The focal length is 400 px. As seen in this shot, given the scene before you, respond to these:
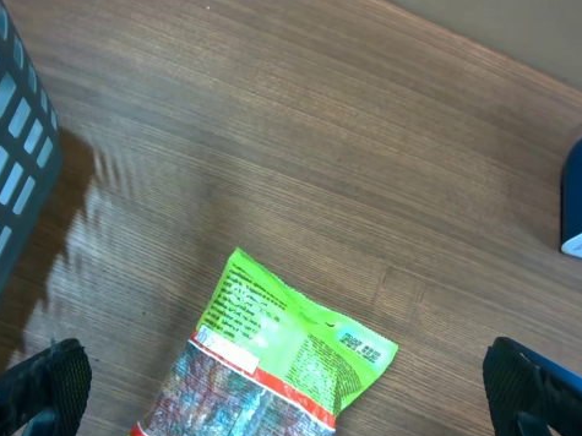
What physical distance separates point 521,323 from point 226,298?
0.849ft

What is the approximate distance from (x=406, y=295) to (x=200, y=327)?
17.3 centimetres

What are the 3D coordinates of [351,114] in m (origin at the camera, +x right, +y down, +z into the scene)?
(0.058, -0.101, 0.388)

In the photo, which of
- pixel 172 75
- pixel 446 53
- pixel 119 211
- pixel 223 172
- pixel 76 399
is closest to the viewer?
pixel 76 399

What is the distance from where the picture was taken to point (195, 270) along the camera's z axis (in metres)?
0.319

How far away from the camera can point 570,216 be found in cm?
37.0

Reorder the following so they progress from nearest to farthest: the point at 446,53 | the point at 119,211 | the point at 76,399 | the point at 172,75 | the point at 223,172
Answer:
the point at 76,399
the point at 119,211
the point at 223,172
the point at 172,75
the point at 446,53

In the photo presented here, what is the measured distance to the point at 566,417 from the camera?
0.069 meters

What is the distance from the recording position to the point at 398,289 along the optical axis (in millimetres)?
340

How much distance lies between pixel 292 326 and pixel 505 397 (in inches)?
7.91

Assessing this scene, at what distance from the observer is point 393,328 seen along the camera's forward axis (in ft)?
1.078

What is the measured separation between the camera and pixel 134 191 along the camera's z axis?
1.088ft

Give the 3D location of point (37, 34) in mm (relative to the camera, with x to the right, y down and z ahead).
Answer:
(-235, -170, 364)

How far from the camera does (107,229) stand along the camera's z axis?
31.8cm

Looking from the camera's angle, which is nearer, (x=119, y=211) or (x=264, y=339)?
(x=264, y=339)

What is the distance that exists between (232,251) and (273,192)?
64mm

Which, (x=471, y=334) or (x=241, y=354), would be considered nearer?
(x=241, y=354)

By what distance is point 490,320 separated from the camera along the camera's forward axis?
13.54 inches

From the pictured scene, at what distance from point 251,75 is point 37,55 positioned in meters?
0.195

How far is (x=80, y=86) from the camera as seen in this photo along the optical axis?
1.163ft

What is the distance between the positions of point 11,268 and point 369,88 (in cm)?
35.2

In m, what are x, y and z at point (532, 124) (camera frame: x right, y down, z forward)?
(0.255, -0.099, 0.419)

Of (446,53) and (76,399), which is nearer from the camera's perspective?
(76,399)
